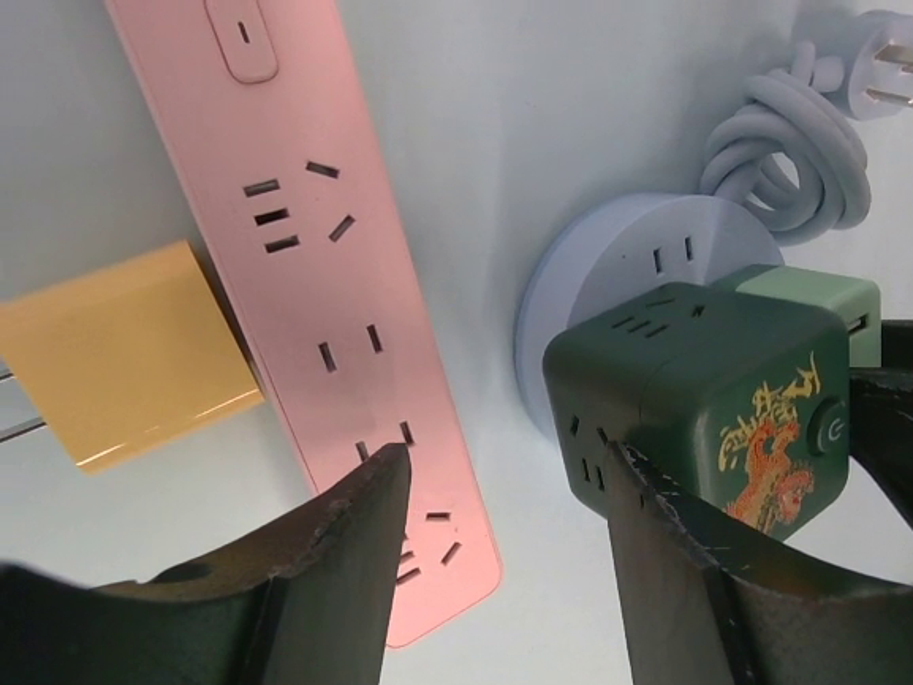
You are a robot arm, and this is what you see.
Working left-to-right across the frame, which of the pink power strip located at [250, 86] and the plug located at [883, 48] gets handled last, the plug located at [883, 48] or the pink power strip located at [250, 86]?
the plug

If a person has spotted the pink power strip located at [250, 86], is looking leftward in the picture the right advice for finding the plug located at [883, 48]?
no

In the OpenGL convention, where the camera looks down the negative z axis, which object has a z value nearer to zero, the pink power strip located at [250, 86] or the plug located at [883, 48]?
the pink power strip

